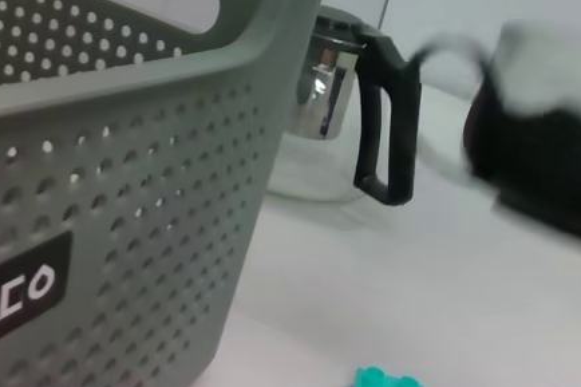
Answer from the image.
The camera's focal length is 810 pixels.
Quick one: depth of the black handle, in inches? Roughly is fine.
About 20 inches

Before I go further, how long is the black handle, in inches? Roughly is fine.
About 4 inches

